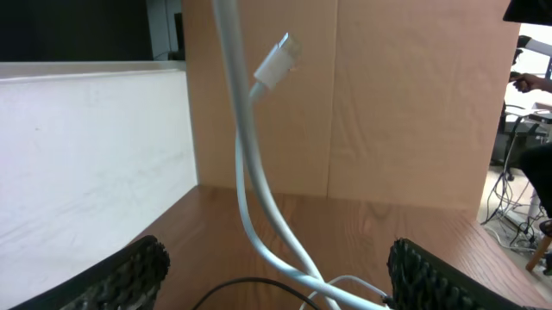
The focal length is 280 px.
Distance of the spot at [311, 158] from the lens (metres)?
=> 0.811 metres.
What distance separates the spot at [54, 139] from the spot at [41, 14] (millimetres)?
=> 300 millimetres.
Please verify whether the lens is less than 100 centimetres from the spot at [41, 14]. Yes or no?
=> Yes.
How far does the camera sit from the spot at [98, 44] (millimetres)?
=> 665 millimetres.
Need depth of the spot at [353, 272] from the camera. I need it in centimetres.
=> 53.7 centimetres.
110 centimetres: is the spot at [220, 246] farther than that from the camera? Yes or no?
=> No.
